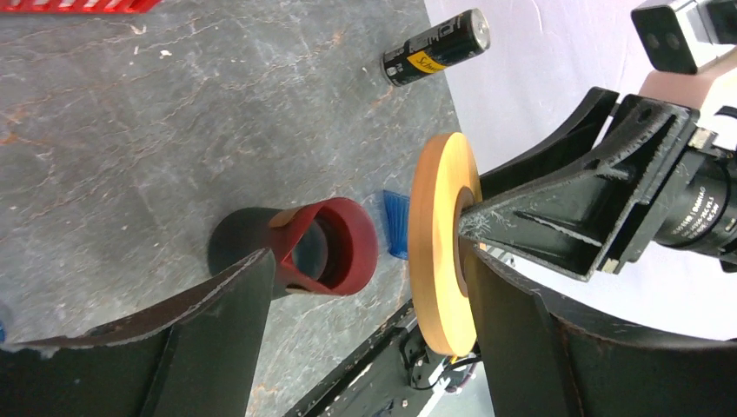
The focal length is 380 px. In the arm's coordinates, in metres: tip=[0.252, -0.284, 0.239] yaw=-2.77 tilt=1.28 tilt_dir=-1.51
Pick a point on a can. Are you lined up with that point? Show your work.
Can: at (454, 41)
Going straight down, the gripper lands at: (166, 283)
Error right in the picture ≈ 0.254 m
Error up in the picture ≈ 0.309 m
Picture right, in the arm's axes = (cos(yaw), sin(yaw)) = (cos(-2.77), sin(-2.77)) = (-0.932, -0.363)
Picture up, in the arm's axes = (-sin(yaw), cos(yaw)) = (0.363, -0.932)
Move = error right * picture right + error up * picture up = 0.254 * (-0.932, -0.363) + 0.309 * (0.363, -0.932) = (-0.125, -0.380) m
Target = tip + move = (0.252, -0.284) + (-0.125, -0.380) = (0.127, -0.664) m
Length of the move = sqrt((-0.125)^2 + (-0.380)^2) = 0.400 m
Lined up (within 0.02 m)? 0.400 >= 0.02, so no
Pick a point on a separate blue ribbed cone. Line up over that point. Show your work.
Separate blue ribbed cone: at (395, 200)
Going straight down, the gripper lands at: (166, 283)
Error right in the picture ≈ 0.273 m
Error up in the picture ≈ 0.127 m
Picture right, in the arm's axes = (cos(yaw), sin(yaw)) = (cos(-2.77), sin(-2.77)) = (-0.932, -0.363)
Picture up, in the arm's axes = (-sin(yaw), cos(yaw)) = (0.363, -0.932)
Move = error right * picture right + error up * picture up = 0.273 * (-0.932, -0.363) + 0.127 * (0.363, -0.932) = (-0.208, -0.217) m
Target = tip + move = (0.252, -0.284) + (-0.208, -0.217) = (0.044, -0.501) m
Length of the move = sqrt((-0.208)^2 + (-0.217)^2) = 0.301 m
Lined up already (within 0.02 m)? 0.301 >= 0.02, so no
